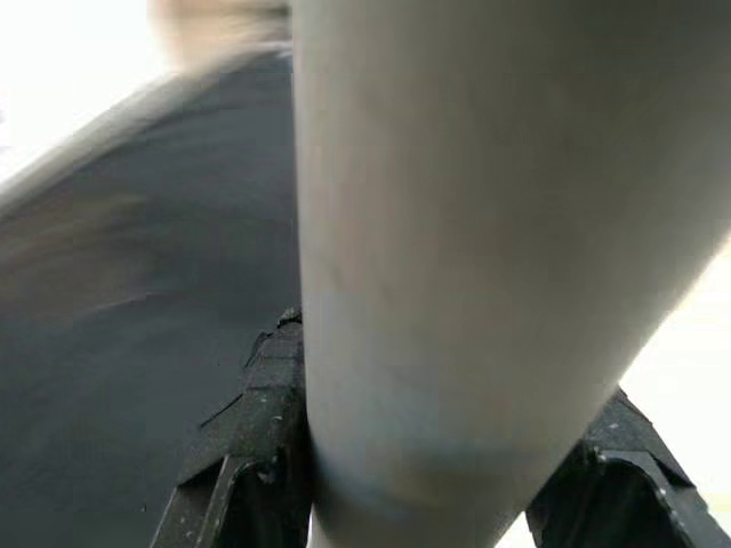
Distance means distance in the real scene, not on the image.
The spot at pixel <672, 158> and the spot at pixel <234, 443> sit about 2.3 inches from each other.
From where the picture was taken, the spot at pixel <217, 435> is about 2.4 inches away.
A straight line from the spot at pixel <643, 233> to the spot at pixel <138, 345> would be 9.3 inches long.
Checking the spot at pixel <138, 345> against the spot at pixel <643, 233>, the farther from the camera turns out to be the spot at pixel <138, 345>.
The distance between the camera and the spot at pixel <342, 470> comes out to 2.4 inches.
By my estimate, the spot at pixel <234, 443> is 2.4 inches from the camera.
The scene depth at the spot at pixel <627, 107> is 1.7 inches.
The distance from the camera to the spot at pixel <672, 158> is 1.8 inches.
